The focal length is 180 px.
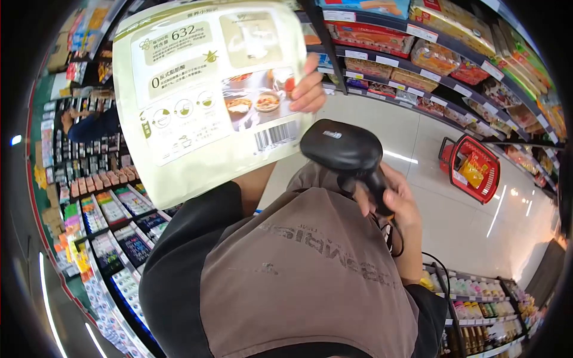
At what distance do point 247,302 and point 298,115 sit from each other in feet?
0.757

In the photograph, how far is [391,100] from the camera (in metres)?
1.017

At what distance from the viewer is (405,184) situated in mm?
228

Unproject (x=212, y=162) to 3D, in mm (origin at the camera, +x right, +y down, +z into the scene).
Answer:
(-93, -33, 200)

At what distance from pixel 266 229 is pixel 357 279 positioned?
0.418ft

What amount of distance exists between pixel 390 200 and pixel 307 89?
0.178m

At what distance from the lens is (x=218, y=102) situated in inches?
7.06

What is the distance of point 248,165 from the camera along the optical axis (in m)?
0.227

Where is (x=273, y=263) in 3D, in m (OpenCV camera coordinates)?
(-0.018, 0.069, 0.165)

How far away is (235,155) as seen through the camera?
0.212 metres

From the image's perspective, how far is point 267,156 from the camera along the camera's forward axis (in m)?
0.237

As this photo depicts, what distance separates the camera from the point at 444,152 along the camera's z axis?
90.4cm

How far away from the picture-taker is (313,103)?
0.770ft

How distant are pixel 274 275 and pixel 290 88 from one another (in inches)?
8.92

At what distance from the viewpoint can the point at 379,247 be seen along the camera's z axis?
0.303 meters

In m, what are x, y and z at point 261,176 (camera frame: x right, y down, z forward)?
(-0.055, -0.026, 0.335)
